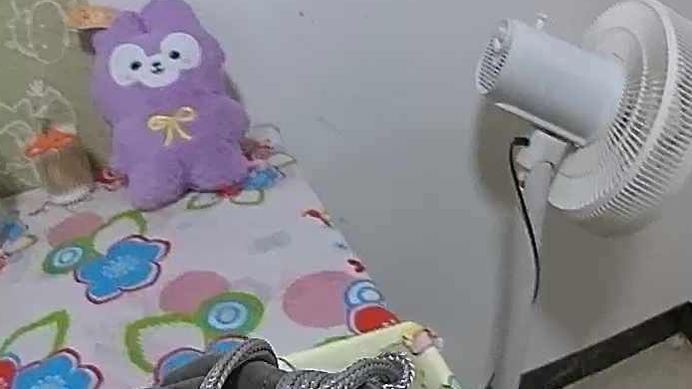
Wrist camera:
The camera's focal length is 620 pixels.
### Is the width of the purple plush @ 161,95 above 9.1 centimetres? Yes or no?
yes

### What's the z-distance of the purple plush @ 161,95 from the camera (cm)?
56.0 centimetres

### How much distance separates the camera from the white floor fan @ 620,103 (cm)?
56.6 centimetres

